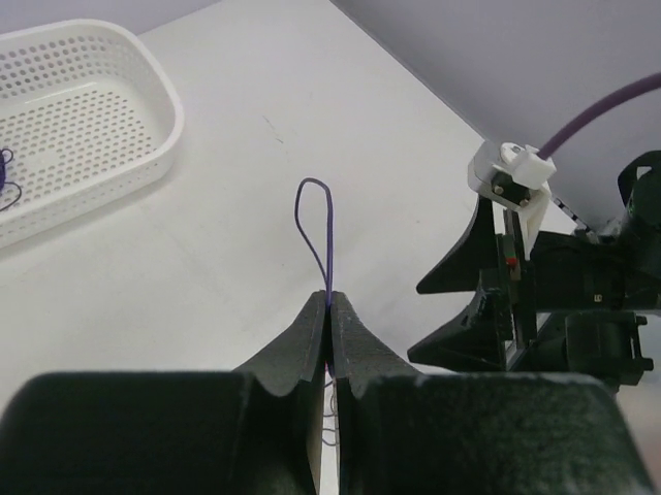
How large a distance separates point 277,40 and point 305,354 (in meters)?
0.728

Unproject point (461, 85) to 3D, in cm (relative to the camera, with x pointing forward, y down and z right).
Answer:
(74.5, -31.3, 23.7)

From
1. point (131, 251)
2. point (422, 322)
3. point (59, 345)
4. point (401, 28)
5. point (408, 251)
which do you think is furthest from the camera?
point (401, 28)

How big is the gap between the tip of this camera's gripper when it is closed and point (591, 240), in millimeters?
221

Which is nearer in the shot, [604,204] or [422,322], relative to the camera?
[422,322]

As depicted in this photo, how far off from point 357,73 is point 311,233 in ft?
1.067

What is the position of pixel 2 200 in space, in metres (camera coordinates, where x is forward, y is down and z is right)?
(0.491, -0.065, -0.406)

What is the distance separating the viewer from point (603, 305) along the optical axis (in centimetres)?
28.2

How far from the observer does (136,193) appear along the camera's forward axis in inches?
21.06

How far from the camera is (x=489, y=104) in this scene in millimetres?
729

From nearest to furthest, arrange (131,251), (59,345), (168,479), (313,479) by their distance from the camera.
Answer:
1. (168,479)
2. (313,479)
3. (59,345)
4. (131,251)

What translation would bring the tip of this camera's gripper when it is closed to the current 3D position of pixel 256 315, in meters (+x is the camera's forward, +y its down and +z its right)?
(0.355, 0.059, -0.094)

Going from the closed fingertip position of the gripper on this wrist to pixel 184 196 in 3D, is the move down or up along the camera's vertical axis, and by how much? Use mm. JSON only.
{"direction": "up", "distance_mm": 95}

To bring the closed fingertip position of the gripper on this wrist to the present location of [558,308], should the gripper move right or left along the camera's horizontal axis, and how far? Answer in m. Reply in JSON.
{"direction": "right", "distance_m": 0.163}

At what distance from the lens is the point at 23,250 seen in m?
0.479

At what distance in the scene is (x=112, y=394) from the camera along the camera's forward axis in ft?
0.109

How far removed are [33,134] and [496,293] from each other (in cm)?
60.2

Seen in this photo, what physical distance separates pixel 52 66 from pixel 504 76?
0.684 metres

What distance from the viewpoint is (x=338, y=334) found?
100mm

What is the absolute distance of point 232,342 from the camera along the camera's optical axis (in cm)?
48.6

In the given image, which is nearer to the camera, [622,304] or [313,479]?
[313,479]

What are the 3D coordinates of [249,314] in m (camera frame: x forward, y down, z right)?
(0.503, 0.075, -0.104)

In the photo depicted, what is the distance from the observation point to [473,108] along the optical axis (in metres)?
0.750

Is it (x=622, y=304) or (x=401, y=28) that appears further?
(x=401, y=28)

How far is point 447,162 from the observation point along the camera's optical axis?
66.2cm

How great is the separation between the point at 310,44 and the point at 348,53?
6.9 centimetres

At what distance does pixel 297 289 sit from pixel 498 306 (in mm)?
304
